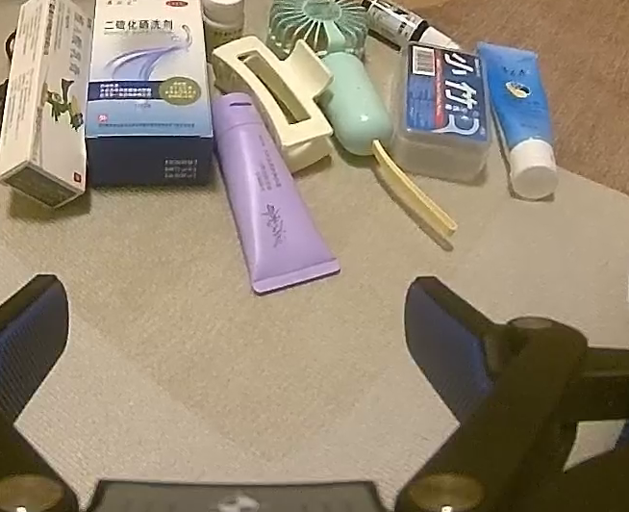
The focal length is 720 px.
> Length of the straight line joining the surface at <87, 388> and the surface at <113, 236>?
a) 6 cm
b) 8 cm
b
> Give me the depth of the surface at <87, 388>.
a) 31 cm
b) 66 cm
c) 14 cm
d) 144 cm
a
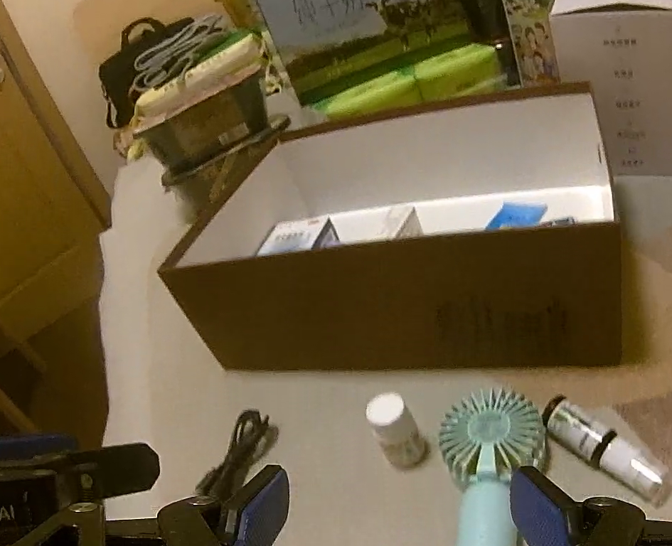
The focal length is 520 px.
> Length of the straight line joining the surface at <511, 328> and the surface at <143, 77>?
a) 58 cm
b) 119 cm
b
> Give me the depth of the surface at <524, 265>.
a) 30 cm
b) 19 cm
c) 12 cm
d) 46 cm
a
